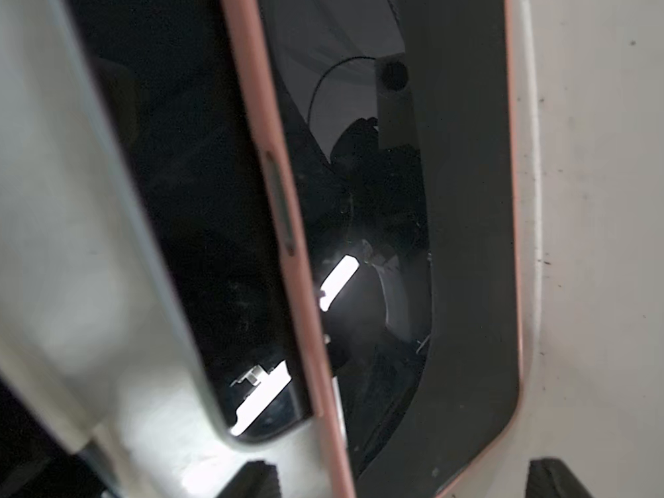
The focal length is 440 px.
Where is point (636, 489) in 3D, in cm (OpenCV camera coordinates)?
(10.0, 7.4, 13.5)

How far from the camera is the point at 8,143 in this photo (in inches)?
3.62

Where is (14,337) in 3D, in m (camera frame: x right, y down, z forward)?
(-0.061, 0.016, 0.099)

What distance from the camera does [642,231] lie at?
0.13 meters

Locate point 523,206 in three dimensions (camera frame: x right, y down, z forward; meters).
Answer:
(0.067, -0.014, 0.146)

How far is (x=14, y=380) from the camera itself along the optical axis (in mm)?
95

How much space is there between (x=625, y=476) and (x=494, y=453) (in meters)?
0.04

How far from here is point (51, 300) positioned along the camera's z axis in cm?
10.1

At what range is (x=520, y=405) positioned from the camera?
166 millimetres

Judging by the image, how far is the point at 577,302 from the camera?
153 millimetres

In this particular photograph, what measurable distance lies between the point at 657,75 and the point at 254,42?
108 millimetres

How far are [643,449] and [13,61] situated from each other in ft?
0.64

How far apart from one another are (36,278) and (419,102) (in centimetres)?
8.8

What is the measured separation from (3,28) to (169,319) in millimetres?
59

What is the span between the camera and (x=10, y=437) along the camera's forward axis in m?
0.10

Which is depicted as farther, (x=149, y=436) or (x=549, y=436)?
(x=549, y=436)

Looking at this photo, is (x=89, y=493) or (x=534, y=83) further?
(x=534, y=83)

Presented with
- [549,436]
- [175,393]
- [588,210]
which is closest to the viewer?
[175,393]

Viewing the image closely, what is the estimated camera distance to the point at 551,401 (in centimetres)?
16.3

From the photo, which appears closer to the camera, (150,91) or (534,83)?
(150,91)

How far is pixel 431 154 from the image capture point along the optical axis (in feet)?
0.36

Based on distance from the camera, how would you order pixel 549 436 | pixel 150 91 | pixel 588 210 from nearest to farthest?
pixel 150 91, pixel 588 210, pixel 549 436

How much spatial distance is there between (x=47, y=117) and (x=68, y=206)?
0.02m
